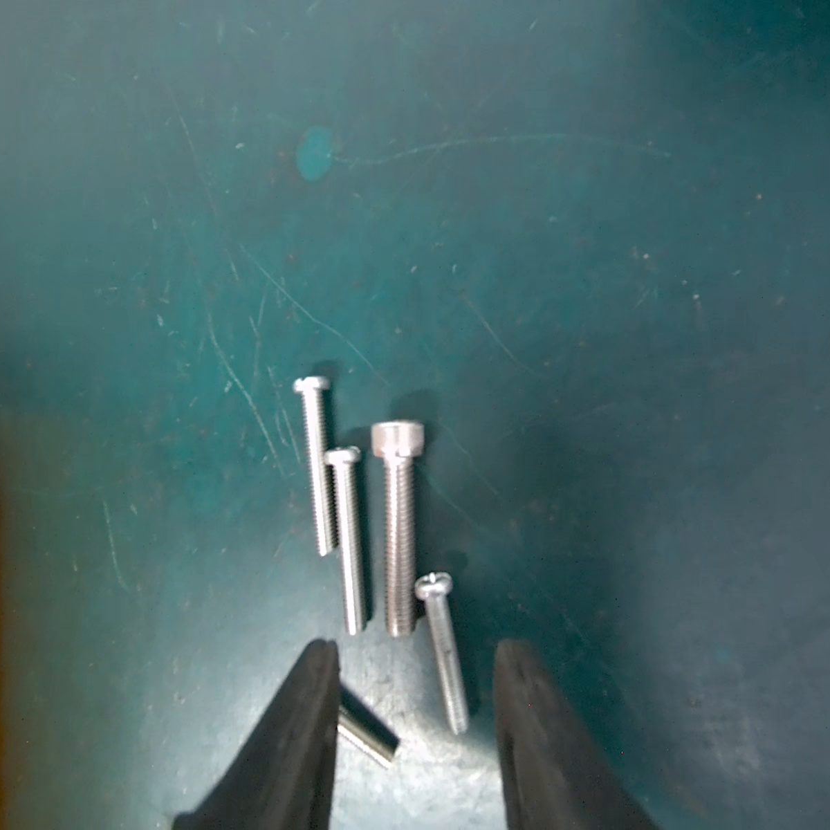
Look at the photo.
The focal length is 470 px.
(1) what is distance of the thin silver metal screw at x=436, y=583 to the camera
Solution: 4 inches.
